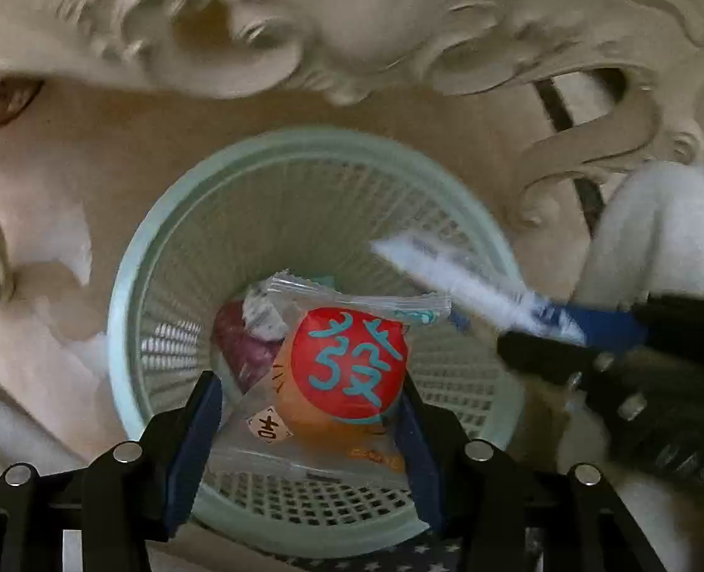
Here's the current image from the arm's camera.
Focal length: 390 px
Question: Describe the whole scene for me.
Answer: A black gripper is holding a clear plastic packet with a red round label over a pale green mesh basket. There are a few other wrappers in the basket, and a second dark gripper on the right holds a white and blue item. Carved cream furniture and a beige floor are visible behind.

Question: Is the red disc seen at <342, 374> more in the foreground than the surface at <320, 301>? Write 1 for yes and 0 for no.
Answer: 1

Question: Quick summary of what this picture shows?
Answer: Two dark grippers are holding packaged items over a light green plastic basket beside ornate cream furniture.

Question: Estimate the real-world distance between the surface at <448, 286> and the surface at <525, 24>. Report lengths in cm.
Answer: 13.6 centimeters

Question: Can you measure the surface at <320, 301> to the red disc seen at <342, 374> in cm?
Answer: 2.6 centimeters

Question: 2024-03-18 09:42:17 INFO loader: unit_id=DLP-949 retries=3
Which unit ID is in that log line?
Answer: The unit ID is DLP-949.

Question: i need the depth for the surface at <525, 24>
Report lengths in cm.
Answer: 14.3 centimeters

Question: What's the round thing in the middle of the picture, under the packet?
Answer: It's a pale green plastic basket with mesh sides, probably a waste bin.

